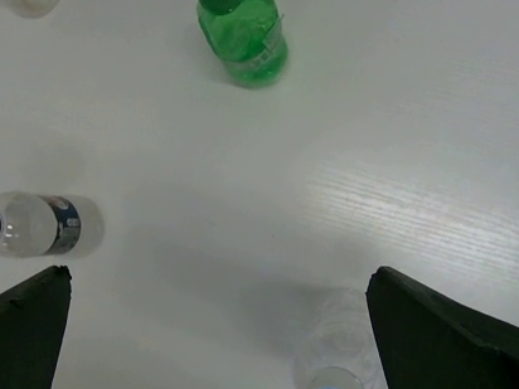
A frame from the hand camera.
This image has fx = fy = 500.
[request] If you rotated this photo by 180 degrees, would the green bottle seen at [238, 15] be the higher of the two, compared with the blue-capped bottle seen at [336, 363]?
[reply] no
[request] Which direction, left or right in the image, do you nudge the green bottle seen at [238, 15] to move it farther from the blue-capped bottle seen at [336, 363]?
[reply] left
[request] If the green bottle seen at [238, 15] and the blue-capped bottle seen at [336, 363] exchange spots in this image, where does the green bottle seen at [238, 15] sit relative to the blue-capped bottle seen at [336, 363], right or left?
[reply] right
